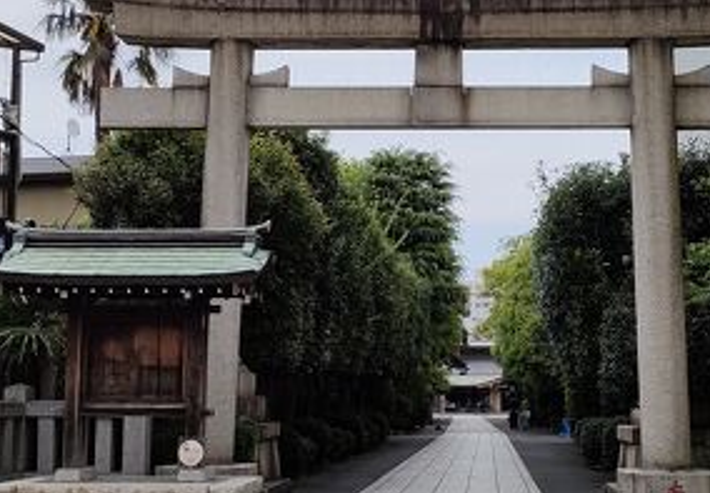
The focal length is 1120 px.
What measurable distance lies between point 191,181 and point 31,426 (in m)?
4.98

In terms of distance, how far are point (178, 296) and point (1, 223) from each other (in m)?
7.66

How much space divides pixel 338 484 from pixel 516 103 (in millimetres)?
10231

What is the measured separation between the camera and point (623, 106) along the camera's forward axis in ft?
44.5

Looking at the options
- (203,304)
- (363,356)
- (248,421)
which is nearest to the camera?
(203,304)

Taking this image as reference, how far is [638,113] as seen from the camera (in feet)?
44.1

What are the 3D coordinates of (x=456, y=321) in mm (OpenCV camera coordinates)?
(4224, 3126, 46259)

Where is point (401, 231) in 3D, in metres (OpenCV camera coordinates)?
(1.87, -0.59, 44.63)

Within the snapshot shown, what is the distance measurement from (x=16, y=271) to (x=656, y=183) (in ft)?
23.9

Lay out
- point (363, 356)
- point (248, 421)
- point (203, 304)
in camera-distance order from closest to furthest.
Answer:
1. point (203, 304)
2. point (248, 421)
3. point (363, 356)

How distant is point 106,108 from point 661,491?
8.16 metres

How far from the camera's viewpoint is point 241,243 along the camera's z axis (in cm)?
1210

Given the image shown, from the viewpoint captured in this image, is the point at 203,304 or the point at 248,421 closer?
the point at 203,304

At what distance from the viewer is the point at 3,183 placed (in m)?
19.4

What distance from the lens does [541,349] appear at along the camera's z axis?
38.6 meters

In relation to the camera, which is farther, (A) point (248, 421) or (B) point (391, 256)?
(B) point (391, 256)

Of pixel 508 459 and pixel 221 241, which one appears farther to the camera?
pixel 508 459

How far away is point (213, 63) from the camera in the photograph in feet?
47.0

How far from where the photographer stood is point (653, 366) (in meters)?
13.0

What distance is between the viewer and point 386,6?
548 inches

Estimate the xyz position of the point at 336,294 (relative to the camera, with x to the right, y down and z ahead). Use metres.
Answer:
(-0.35, 0.94, 21.94)

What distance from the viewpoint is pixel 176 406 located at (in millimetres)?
11953

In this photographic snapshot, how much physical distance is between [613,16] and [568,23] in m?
0.55
